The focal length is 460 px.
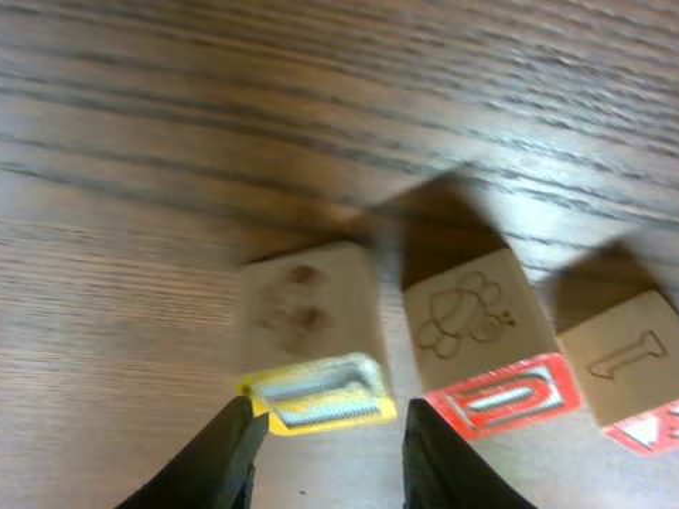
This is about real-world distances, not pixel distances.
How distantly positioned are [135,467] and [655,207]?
20.7 cm

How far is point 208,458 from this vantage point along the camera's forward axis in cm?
6.6

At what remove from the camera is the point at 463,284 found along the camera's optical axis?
0.365 feet

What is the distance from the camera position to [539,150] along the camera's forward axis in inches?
3.74

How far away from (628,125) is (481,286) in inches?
1.75

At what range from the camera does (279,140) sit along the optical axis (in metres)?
0.089

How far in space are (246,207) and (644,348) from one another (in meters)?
0.109

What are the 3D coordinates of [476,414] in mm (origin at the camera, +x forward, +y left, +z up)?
(103, -30, -36)

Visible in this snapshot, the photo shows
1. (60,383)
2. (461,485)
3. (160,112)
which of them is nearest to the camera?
(461,485)

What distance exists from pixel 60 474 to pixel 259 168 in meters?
0.182

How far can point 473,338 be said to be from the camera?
101 mm

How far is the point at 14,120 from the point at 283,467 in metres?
0.172

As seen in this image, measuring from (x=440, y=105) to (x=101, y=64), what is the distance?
0.199 feet

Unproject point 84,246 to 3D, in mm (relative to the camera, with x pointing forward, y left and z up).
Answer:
(104, 59, 2)

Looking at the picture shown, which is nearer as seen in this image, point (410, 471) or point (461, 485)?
point (461, 485)

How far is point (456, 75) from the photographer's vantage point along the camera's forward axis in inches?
3.26

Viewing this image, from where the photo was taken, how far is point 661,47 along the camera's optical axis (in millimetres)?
82

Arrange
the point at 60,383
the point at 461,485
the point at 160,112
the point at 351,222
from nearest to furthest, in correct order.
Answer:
1. the point at 461,485
2. the point at 160,112
3. the point at 351,222
4. the point at 60,383

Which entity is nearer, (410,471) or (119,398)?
(410,471)

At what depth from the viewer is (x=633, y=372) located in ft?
0.397

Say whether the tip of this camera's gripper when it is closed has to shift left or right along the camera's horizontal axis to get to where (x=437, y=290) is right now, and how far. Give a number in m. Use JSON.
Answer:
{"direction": "right", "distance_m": 0.027}

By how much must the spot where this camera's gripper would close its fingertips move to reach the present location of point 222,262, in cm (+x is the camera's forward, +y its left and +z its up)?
(1.6, 2.5, 3.3)

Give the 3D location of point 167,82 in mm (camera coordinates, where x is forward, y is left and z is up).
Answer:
(79, 30, 30)

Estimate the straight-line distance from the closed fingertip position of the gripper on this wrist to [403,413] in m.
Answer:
0.086

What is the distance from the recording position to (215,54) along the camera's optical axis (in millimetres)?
77

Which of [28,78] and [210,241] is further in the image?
[210,241]

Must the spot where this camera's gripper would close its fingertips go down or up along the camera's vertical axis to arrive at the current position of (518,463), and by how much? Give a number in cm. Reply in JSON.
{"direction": "down", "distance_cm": 6.2}
